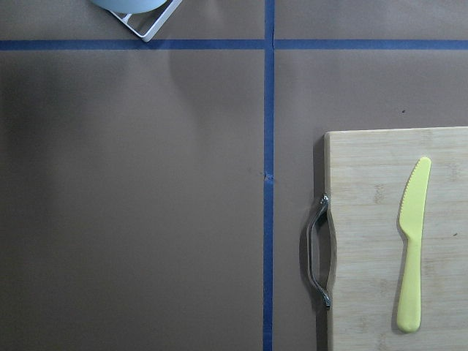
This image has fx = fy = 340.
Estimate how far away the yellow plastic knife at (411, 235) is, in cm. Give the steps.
True size: about 16.9 cm
Endpoints: (405, 331), (417, 163)
Apparent size = sqrt((417 - 405)^2 + (331 - 163)^2) = 168 px
Distance = focal length * true size / apparent size = 340 * 16.9 / 168 = 34.2 cm
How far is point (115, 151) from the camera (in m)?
0.35
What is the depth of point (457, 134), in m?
0.34
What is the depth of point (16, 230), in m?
0.35
